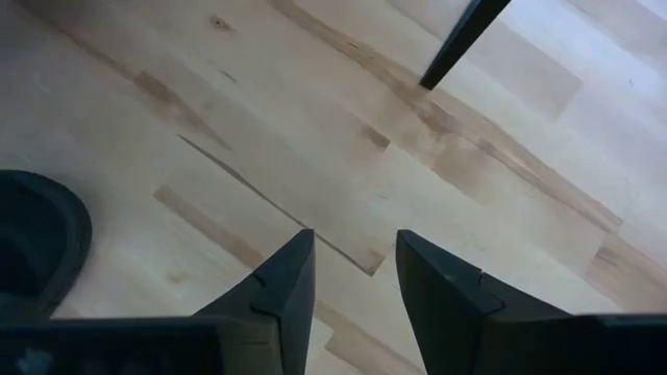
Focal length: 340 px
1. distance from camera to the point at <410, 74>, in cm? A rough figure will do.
26 centimetres
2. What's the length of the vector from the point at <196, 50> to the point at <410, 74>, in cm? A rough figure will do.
16 centimetres
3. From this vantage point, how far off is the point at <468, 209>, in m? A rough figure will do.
0.25 metres
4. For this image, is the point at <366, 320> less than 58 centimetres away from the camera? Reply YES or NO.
YES
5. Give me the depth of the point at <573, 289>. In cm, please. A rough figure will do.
25 centimetres
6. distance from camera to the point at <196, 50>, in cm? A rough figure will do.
25 centimetres
